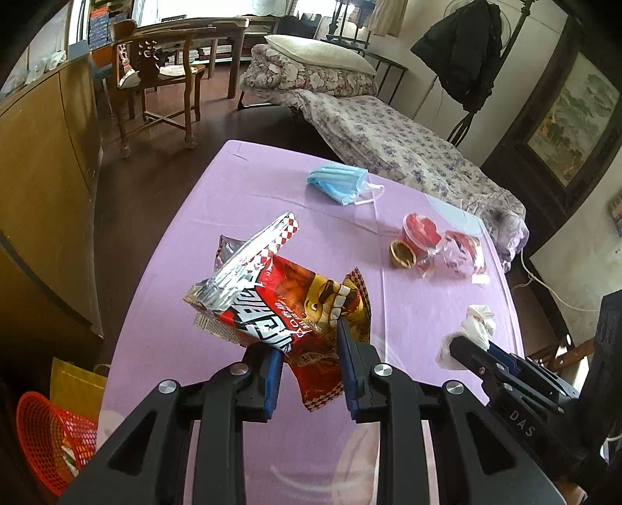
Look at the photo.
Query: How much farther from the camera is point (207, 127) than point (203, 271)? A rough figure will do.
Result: approx. 1.01 meters
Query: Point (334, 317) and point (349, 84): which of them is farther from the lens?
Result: point (349, 84)
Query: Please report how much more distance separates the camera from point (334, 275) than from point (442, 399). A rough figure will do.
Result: approx. 0.17 meters
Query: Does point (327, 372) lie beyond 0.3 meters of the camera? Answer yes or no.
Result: no
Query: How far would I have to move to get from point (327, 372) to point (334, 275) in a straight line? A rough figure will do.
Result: approx. 0.12 meters
